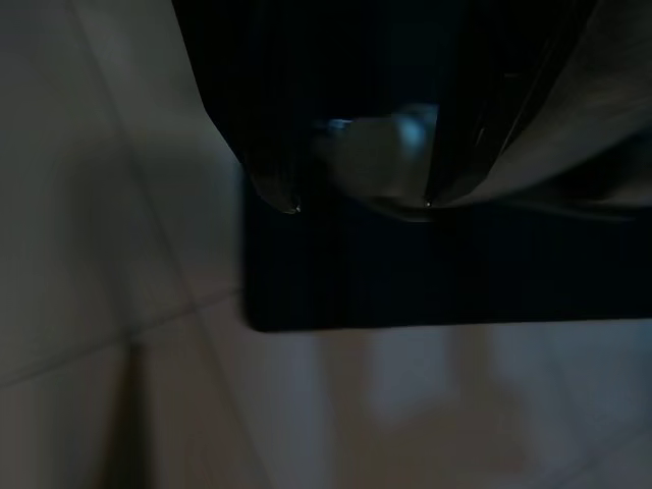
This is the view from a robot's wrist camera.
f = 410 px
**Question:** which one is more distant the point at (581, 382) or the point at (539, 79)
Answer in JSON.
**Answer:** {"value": "point at (581, 382)"}

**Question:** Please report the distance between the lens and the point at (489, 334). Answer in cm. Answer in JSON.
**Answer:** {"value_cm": 82}

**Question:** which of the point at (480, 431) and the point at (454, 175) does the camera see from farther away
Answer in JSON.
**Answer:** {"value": "point at (480, 431)"}

